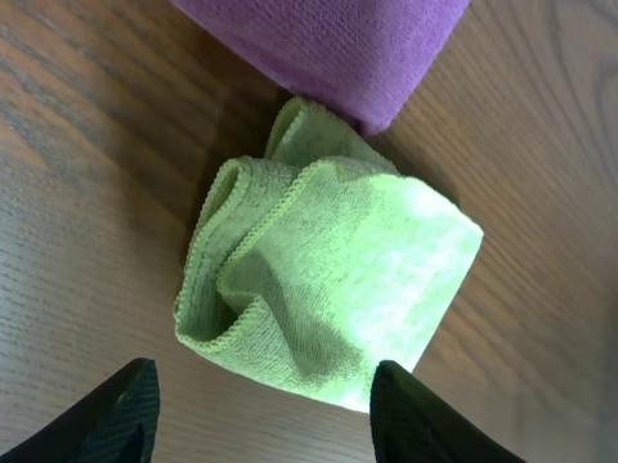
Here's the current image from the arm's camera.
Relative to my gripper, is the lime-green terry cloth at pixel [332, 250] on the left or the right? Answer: right
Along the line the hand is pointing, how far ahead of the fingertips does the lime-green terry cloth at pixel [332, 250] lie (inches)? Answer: 3.7 in
